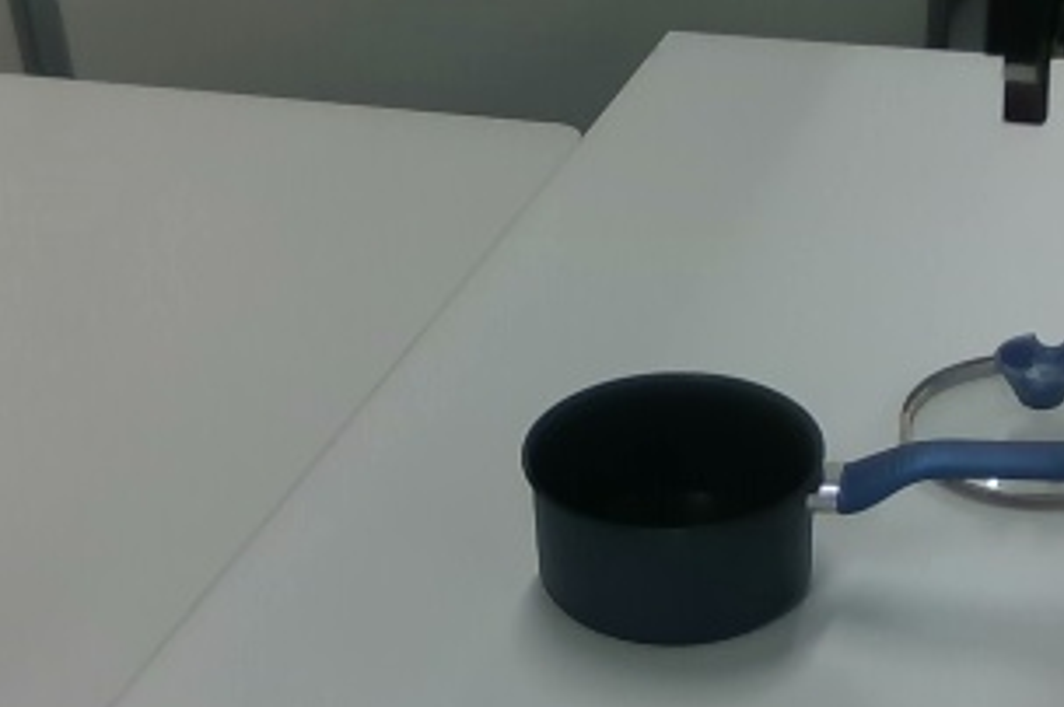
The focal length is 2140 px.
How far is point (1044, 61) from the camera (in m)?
1.034
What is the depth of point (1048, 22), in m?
1.027
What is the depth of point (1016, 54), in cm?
101.7
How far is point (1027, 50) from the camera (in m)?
1.013
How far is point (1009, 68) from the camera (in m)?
1.041
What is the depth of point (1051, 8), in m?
1.027
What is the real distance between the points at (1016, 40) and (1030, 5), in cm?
2.1
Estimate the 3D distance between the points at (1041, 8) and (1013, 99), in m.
0.057
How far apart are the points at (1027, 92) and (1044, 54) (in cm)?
2.2
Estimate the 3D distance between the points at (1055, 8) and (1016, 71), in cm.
3.4
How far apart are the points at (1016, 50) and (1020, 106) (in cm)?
4.3
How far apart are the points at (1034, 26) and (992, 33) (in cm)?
2.1
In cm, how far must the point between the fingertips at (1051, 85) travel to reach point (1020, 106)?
5.5
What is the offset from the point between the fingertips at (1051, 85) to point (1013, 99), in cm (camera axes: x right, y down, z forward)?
-3.0, 1.8, -4.7
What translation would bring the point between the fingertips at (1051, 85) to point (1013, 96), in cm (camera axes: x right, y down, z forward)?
-3.0, 1.7, -4.8
